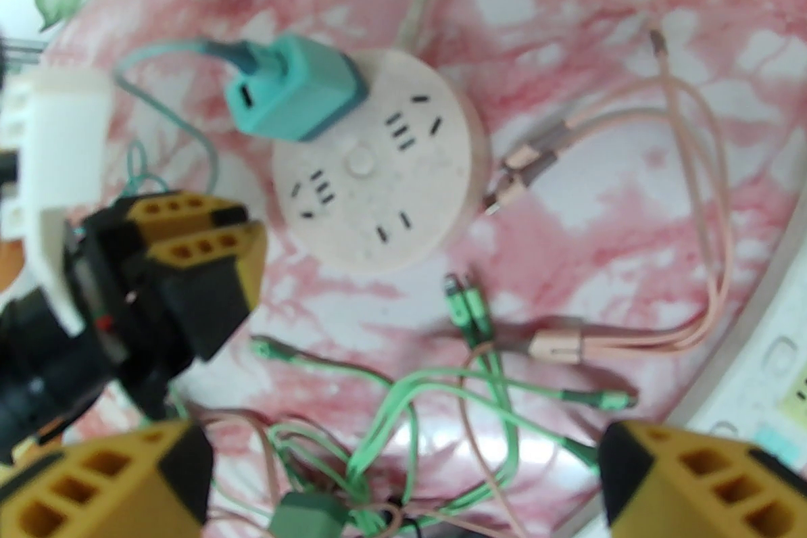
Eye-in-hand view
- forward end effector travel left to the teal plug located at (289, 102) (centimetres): 11
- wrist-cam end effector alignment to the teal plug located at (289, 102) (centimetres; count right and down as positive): (-4, -6)
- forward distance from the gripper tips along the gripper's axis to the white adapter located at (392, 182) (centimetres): 12
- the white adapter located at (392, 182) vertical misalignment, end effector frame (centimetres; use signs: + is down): -2
